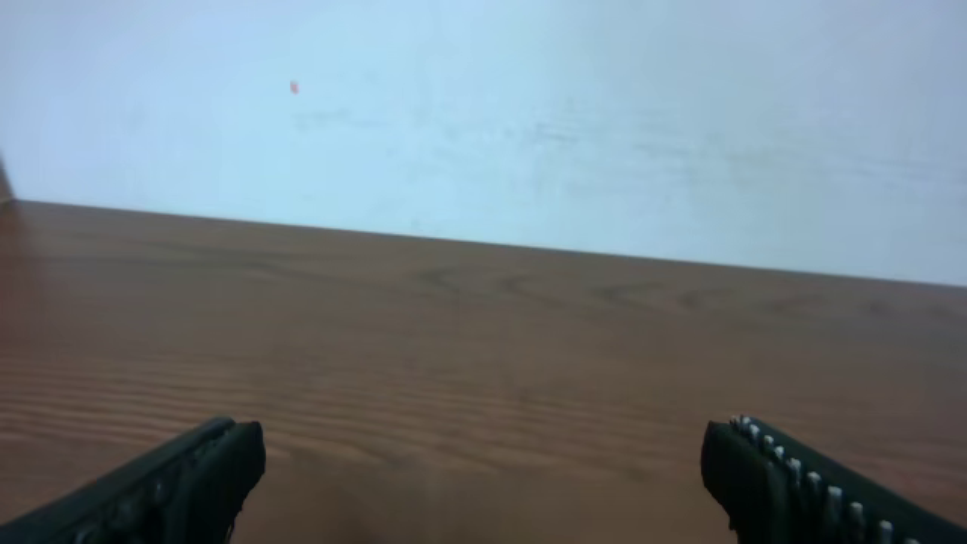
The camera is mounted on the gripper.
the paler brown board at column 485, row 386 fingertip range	30.9 centimeters
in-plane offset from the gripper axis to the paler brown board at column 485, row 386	0.1 centimeters to the left, 18.6 centimeters down
